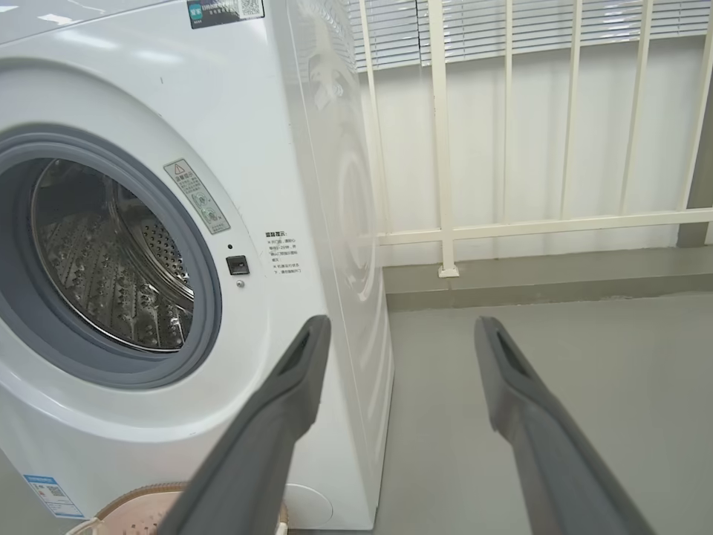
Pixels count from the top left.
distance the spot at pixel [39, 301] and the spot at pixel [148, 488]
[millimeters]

314

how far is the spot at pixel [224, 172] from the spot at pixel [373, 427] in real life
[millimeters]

445

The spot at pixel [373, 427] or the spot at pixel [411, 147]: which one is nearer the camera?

spot at pixel [373, 427]

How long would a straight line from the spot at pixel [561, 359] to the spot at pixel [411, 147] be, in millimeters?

875

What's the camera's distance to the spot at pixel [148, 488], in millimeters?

542

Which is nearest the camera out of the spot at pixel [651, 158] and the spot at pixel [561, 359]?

spot at pixel [561, 359]

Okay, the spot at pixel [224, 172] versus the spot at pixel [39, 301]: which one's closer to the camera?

spot at pixel [224, 172]

